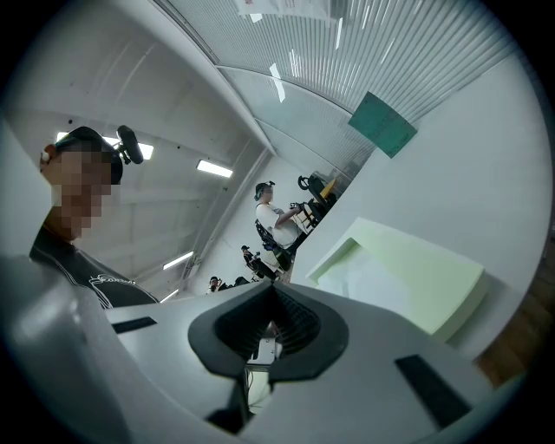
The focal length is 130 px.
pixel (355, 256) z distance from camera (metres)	0.312
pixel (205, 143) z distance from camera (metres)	2.901
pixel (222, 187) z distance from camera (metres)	4.213
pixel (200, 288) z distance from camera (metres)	5.722
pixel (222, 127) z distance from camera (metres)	2.967
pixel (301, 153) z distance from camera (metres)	2.349
